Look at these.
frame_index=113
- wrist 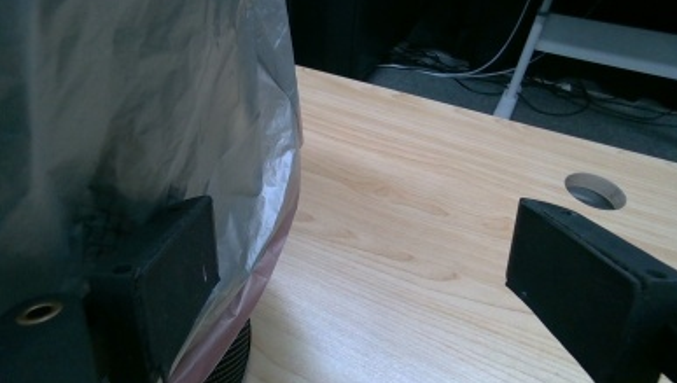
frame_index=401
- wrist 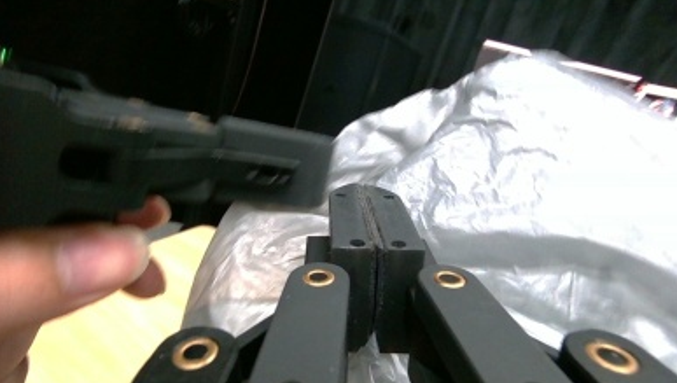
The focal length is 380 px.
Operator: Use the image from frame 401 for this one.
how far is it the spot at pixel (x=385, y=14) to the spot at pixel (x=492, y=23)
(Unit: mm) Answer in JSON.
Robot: {"answer_mm": 576}
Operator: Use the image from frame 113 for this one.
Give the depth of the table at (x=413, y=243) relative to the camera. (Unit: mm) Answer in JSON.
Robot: {"answer_mm": 294}
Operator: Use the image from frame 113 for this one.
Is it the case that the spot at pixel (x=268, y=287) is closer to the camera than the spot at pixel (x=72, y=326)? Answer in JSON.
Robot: {"answer": false}
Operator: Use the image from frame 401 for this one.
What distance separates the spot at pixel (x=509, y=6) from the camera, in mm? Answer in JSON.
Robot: {"answer_mm": 1845}
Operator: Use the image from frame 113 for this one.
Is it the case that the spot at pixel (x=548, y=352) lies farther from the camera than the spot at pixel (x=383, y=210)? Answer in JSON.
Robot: {"answer": false}
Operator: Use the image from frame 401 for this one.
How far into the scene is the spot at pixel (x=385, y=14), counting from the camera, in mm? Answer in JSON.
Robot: {"answer_mm": 2133}
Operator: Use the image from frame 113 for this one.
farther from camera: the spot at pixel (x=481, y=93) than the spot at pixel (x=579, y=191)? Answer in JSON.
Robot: {"answer": true}
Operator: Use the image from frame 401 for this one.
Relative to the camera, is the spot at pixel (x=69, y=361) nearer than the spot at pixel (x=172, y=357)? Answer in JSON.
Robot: {"answer": false}
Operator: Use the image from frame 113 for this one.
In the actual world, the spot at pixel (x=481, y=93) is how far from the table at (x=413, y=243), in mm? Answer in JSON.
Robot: {"answer_mm": 1661}
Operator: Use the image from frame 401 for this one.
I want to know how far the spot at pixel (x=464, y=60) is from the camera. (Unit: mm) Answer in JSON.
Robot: {"answer_mm": 1970}
